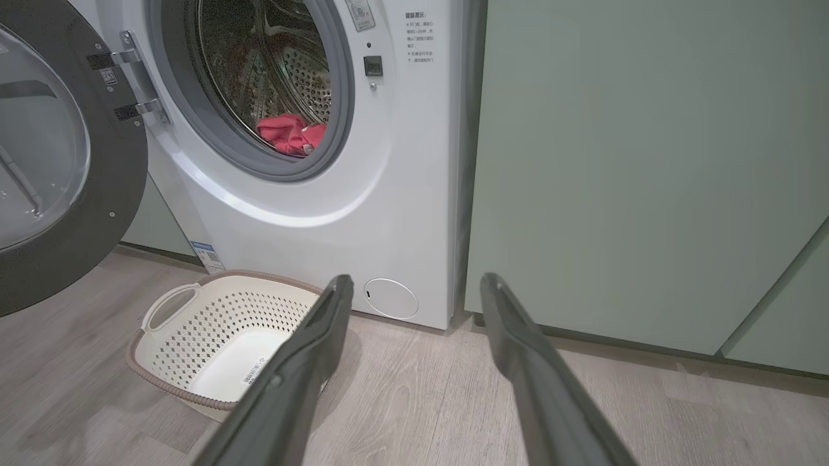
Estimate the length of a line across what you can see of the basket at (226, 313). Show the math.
Physical span ≈ 26.0 cm
Endpoints: (166, 391), (259, 272)
Apparent span = √((259 − 166)² + (391 − 272)²) = 151 px
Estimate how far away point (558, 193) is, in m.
0.43
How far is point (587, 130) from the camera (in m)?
0.38
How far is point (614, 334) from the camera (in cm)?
56.1
